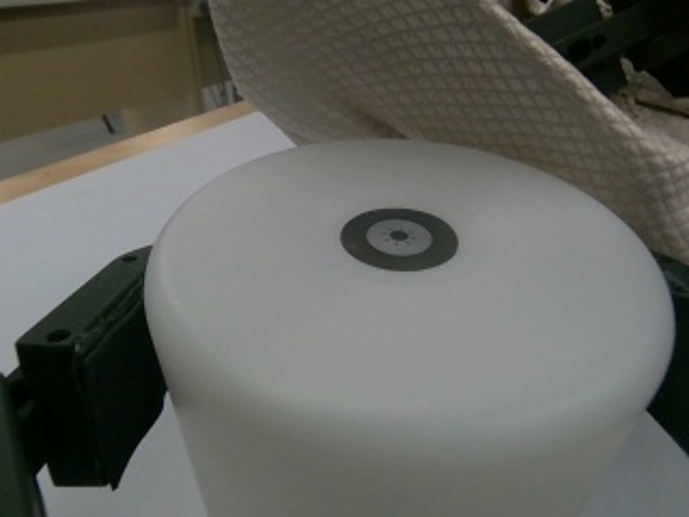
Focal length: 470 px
[INFO] the white plastic cylinder at (410,356) depth from viewpoint: 2.1 inches
[INFO] camera depth of the point at (229,216): 3.0 inches
[INFO] the point at (80,429) camera distance: 2.6 inches
[INFO] measured depth of the point at (565,197): 3.2 inches
[INFO] the white cup at (399,324) camera range: 2.2 inches
[INFO] the white plastic cylinder at (410,356) to the white cup at (399,324) straight line: 0.2 inches
[INFO] camera depth of the point at (339,259): 2.6 inches
[INFO] direct distance the point at (113,418)–the point at (565,197): 3.3 inches
